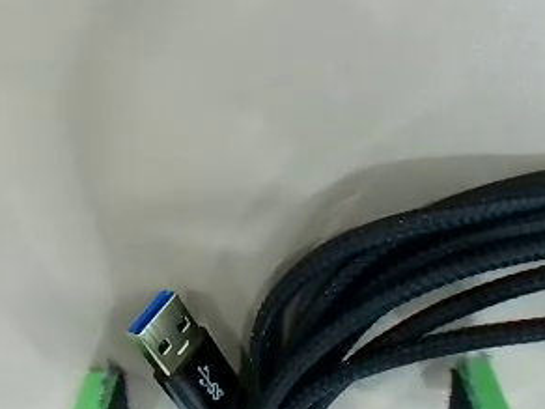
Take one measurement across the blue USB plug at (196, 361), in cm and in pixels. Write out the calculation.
Physical size ≈ 1.3 cm
Edge pixels: (162, 385), (217, 347)
Size in the image = √((217 − 162)² + (385 − 347)²) = 67 px
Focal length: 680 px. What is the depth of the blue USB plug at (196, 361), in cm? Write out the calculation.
Depth = focal length × physical size ÷ size in the image = 680 × 1.3 ÷ 67 = 13.2 cm
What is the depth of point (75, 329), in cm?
13.6
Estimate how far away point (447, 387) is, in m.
0.152
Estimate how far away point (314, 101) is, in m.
0.117
